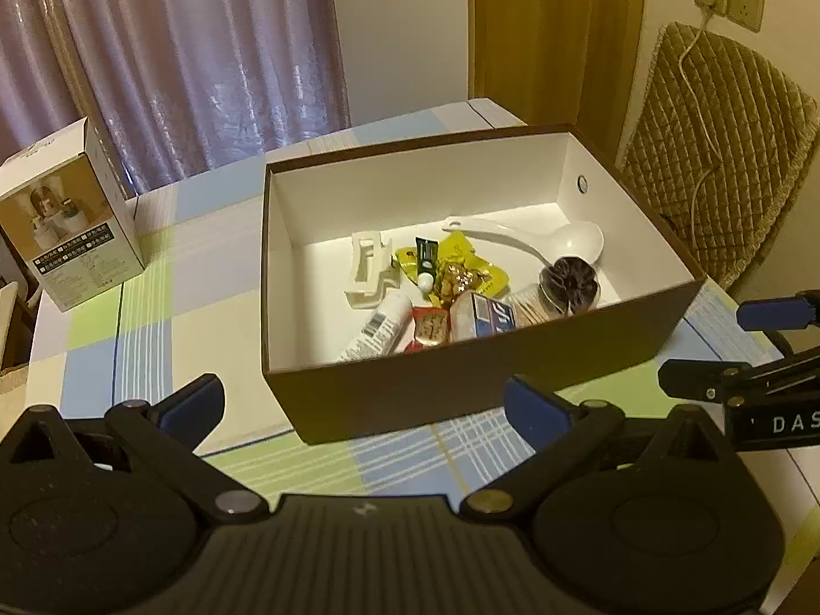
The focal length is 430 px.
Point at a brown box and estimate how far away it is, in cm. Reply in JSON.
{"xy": [518, 177], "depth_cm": 47.2}
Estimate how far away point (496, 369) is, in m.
0.285
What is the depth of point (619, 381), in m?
0.337
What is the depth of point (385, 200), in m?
0.470
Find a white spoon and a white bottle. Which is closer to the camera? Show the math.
White spoon: at (582, 237), depth ≈ 42.8 cm
White bottle: at (377, 339), depth ≈ 37.1 cm
Depths: 37.1 < 42.8
Closer to the camera: white bottle
